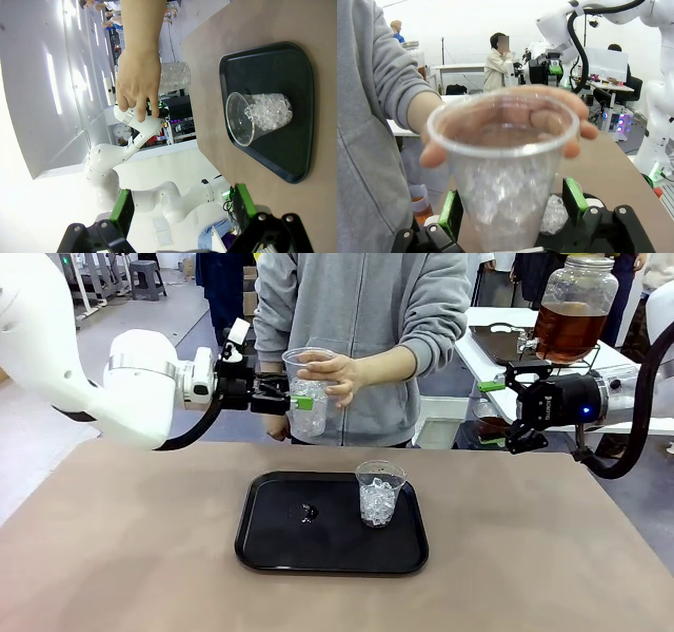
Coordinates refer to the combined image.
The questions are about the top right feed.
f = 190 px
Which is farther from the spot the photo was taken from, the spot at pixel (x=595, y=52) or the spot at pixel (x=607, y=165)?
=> The spot at pixel (x=595, y=52)
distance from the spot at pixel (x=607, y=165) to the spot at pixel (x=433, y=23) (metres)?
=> 3.93 m
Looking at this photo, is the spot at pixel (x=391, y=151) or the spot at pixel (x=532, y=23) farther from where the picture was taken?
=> The spot at pixel (x=532, y=23)
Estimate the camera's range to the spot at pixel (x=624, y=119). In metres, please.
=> 2.42 m
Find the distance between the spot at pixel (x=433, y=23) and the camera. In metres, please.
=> 3.23 m
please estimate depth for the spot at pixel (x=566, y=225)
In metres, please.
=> 0.36 m
